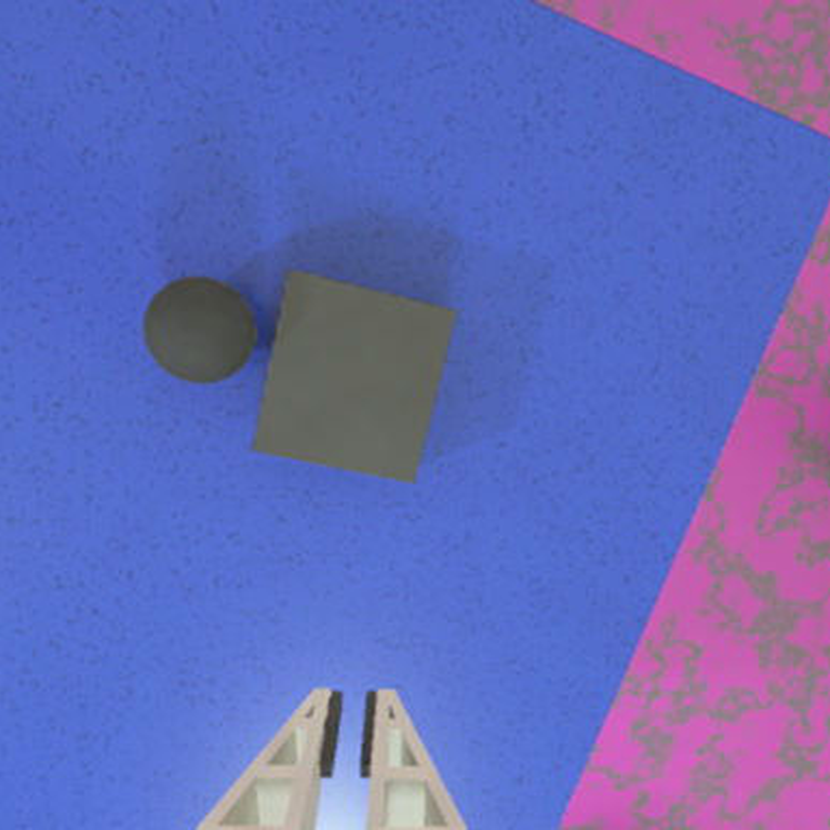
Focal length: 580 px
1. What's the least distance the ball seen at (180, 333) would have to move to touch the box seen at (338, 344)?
0.008 m
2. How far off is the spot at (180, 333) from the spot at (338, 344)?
0.066 m
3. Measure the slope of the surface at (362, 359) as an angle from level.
0 deg
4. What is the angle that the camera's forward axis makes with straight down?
12 deg
